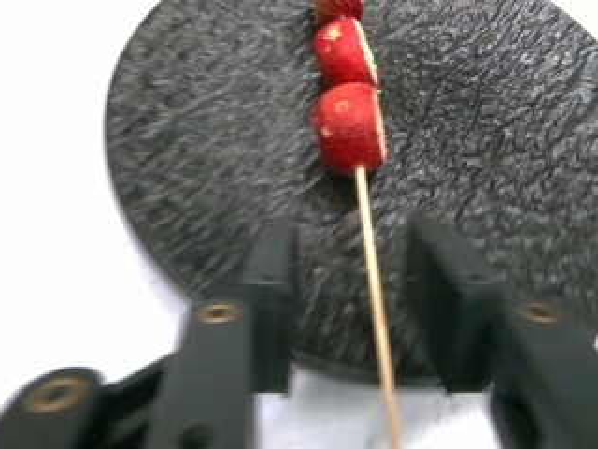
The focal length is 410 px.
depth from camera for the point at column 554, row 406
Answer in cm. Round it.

around 5 cm

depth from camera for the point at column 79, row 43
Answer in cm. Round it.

around 19 cm

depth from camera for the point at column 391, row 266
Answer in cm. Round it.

around 13 cm

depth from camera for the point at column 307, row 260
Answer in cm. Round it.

around 13 cm

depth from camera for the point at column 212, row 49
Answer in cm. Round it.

around 17 cm

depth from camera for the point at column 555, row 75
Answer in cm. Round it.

around 17 cm

